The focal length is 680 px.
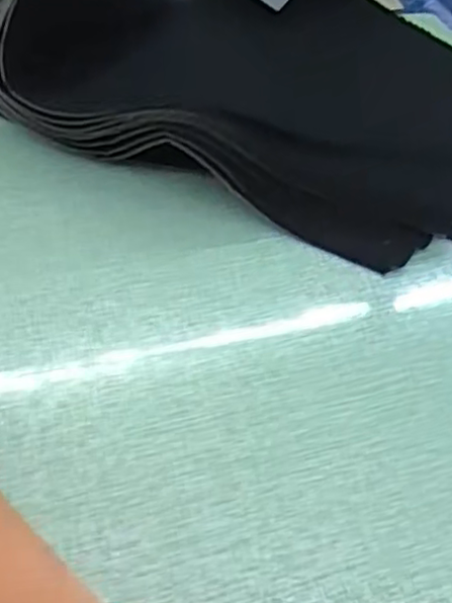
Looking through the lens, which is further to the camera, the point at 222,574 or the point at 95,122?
the point at 95,122

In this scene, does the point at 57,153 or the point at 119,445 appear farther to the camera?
the point at 57,153

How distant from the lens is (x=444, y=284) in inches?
16.03

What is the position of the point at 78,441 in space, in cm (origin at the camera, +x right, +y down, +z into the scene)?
(-7.0, 6.6, 32.1)

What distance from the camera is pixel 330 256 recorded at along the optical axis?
0.409 meters

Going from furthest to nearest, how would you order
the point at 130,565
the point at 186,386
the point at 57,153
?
the point at 57,153 > the point at 186,386 > the point at 130,565

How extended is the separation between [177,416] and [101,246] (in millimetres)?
119

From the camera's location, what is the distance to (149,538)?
293 millimetres

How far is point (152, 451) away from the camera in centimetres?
32.0

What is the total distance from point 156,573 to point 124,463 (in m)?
0.052

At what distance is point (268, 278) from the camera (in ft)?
1.293

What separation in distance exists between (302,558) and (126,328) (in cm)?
14.7

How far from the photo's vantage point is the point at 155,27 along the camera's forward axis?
1.442 feet

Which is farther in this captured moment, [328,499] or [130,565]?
[328,499]

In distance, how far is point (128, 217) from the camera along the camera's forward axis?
1.348 feet

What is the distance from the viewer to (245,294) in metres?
0.384

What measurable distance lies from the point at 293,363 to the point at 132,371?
8.5 centimetres

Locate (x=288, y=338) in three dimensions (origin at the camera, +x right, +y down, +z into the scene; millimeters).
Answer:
(34, 20, 371)

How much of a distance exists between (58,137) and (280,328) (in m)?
0.189

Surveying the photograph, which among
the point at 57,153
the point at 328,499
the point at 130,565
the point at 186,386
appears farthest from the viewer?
the point at 57,153

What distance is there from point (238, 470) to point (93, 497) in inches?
2.63

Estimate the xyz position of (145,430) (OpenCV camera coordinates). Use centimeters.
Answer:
(-3.9, 6.2, 32.8)

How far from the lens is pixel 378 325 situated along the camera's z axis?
0.383m
